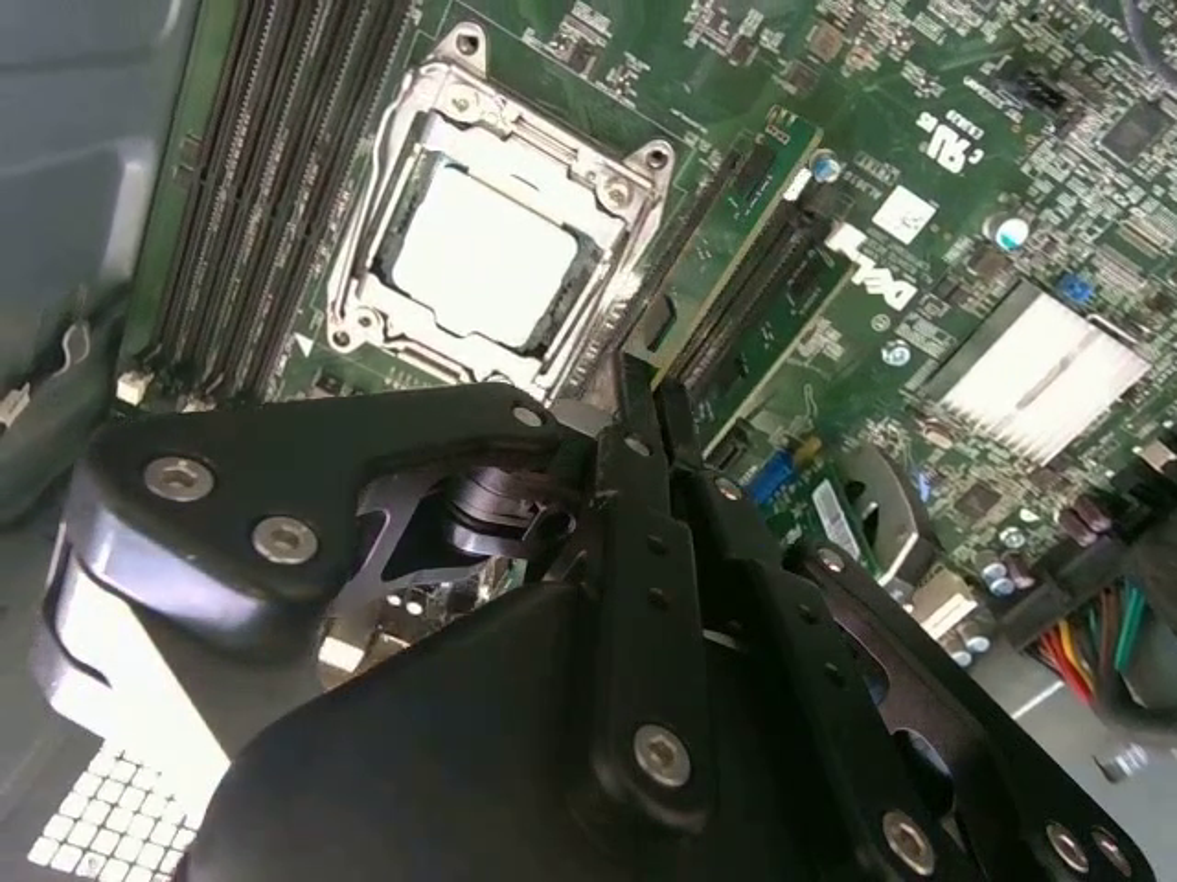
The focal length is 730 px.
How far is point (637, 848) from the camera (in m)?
0.06
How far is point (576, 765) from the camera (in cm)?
6.5
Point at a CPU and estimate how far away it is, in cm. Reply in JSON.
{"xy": [475, 248], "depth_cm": 20.3}
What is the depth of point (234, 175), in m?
0.20
